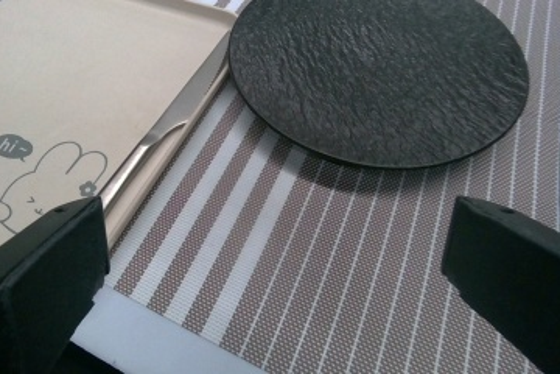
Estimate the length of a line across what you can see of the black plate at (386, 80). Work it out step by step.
Real size: about 19.8 cm
Opposite edges: (237, 84), (528, 84)
Size in pixels = 528 - 237 = 291 px
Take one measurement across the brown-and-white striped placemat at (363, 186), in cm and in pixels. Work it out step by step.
Real size: about 25.9 cm
Opposite edges: (156, 186), (557, 186)
Size in pixels = 557 - 156 = 401 px
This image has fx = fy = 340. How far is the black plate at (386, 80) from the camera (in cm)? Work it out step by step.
Depth = focal length * real size / size in pixels = 340 * 19.8 / 291 = 23.1 cm
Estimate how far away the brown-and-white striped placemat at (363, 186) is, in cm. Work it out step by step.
Depth = focal length * real size / size in pixels = 340 * 25.9 / 401 = 22.0 cm
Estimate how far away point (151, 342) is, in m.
0.18
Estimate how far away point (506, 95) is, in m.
0.23
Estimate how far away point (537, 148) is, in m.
0.23
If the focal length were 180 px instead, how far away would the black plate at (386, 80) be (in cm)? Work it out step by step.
Depth = focal length * real size / size in pixels = 180 * 19.8 / 291 = 12.2 cm
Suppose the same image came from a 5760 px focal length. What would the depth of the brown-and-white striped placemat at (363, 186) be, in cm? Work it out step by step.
Depth = focal length * real size / size in pixels = 5760 * 25.9 / 401 = 372.0 cm
